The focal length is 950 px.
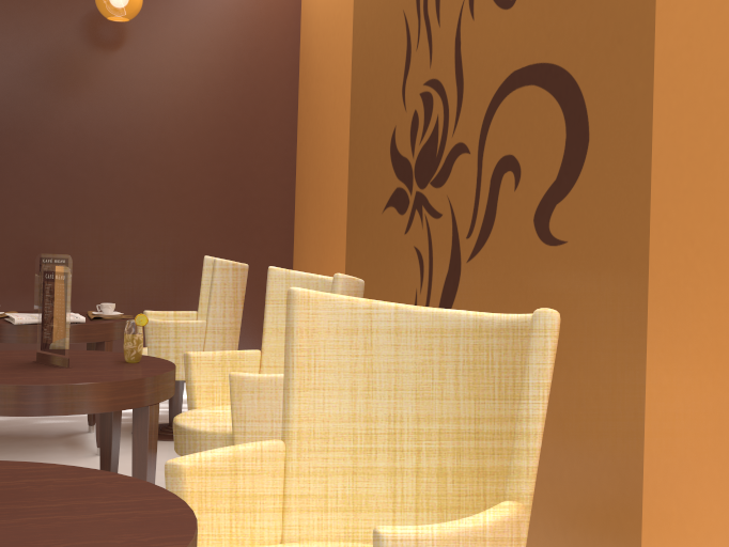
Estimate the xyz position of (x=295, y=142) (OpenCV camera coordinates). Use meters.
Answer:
(-0.50, -0.95, 6.86)

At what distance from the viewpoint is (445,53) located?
391 centimetres

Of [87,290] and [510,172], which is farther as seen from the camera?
[87,290]

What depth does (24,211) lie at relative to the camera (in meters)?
6.30

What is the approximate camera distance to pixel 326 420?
2.15 meters

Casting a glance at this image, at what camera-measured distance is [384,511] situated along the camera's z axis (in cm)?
212

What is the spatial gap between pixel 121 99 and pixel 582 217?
14.7ft

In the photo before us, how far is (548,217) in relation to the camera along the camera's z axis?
9.78ft

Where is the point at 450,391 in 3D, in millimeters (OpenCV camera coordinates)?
(185, 253, 2058)

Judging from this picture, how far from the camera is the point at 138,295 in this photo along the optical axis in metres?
6.58

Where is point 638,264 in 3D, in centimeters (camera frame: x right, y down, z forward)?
(71, -2, 249)

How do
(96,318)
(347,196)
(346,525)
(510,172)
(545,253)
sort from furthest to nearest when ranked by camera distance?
(347,196) → (96,318) → (510,172) → (545,253) → (346,525)

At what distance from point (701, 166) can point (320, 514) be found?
1192mm

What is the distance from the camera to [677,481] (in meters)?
2.32

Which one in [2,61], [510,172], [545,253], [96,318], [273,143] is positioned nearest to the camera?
[545,253]

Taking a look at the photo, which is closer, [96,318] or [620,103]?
[620,103]

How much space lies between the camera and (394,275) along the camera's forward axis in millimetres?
4518

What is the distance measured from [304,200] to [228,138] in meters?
0.73

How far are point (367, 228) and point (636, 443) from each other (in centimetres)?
269

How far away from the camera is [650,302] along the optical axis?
243cm

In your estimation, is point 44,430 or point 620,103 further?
point 44,430

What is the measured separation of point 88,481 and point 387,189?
3.11 meters

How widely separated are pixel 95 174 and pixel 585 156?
4467mm
